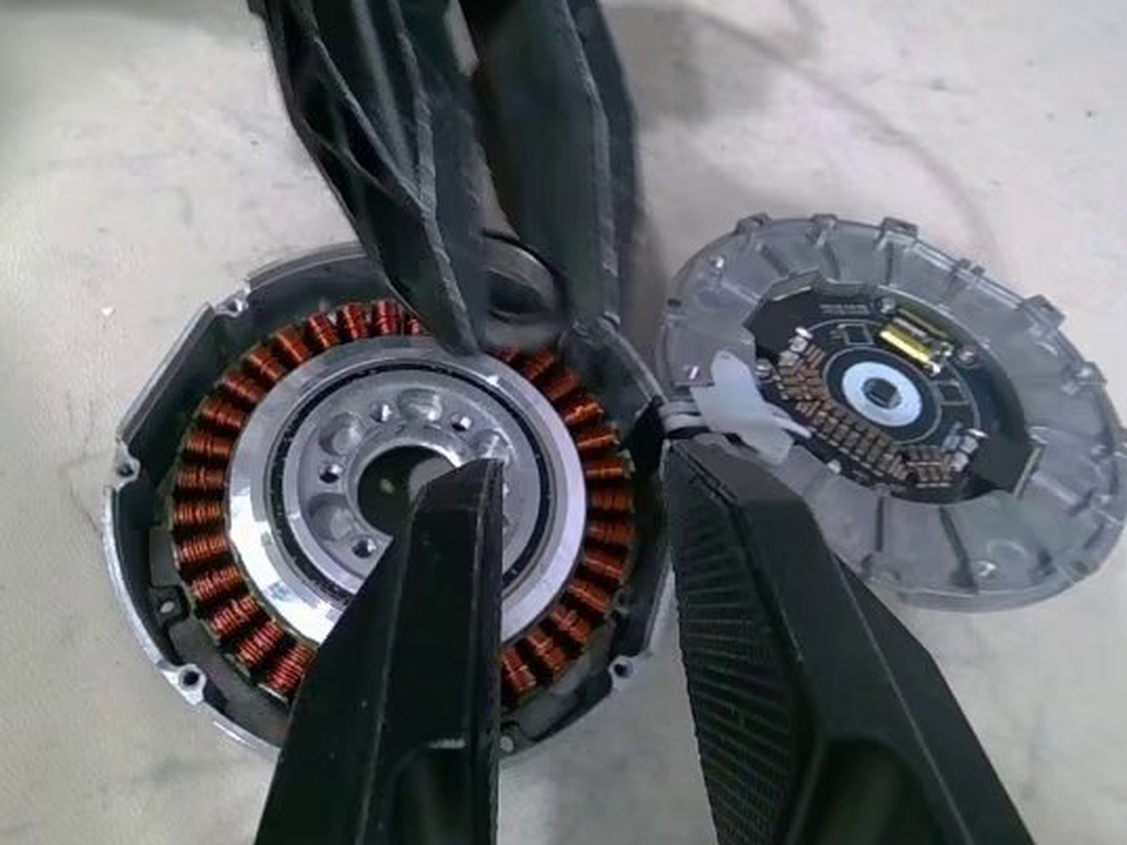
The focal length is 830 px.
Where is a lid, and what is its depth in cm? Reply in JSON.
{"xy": [961, 459], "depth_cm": 15.1}
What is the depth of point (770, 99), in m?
0.243
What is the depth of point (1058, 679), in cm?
16.6
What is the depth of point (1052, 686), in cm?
16.5
